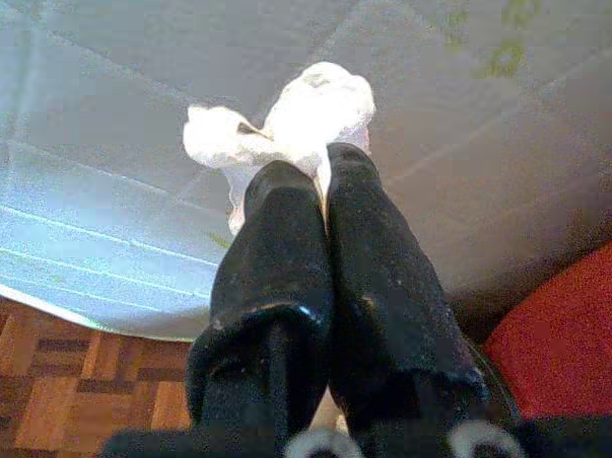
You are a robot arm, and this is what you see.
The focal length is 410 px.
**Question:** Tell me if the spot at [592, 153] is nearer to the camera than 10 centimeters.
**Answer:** No

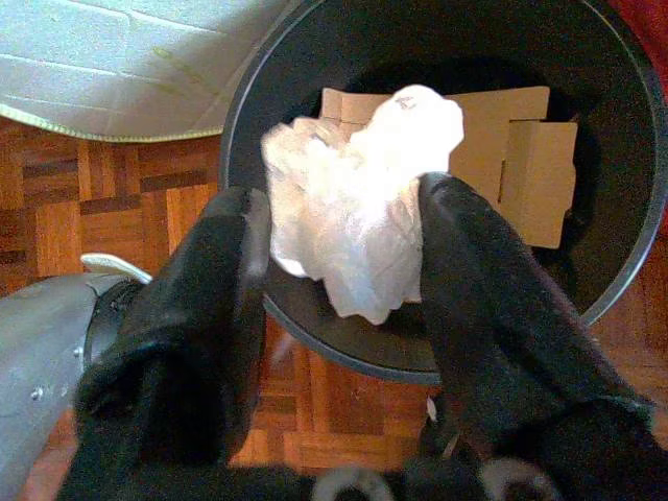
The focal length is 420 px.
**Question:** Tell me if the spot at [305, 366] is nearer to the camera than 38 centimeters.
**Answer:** No

